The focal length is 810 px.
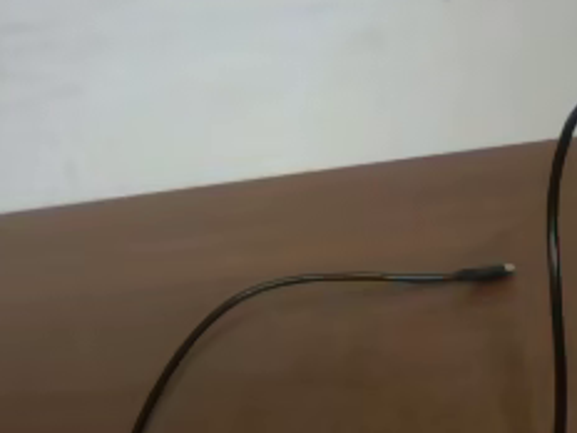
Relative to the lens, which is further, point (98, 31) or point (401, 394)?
point (98, 31)

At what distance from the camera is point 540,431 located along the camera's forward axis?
0.335m

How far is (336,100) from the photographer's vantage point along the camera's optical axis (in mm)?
618

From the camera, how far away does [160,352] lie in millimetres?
472

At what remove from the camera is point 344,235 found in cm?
54.3

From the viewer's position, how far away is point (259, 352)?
446 millimetres

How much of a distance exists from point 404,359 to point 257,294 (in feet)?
0.408

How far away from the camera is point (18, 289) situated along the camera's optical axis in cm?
59.1

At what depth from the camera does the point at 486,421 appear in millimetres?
349

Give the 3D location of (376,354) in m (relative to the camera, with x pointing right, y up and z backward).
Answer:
(0.047, -0.072, -0.415)

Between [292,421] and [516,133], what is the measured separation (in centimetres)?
31.7

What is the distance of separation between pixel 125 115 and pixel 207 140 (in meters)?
0.065

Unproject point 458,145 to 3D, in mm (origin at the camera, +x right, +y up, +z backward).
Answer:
(132, 55, -613)

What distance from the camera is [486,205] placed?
530mm

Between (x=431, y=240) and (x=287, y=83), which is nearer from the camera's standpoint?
(x=431, y=240)

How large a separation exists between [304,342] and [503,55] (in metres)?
0.270

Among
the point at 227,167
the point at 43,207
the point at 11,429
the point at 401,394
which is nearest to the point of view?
the point at 401,394

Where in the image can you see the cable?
(560, 374)
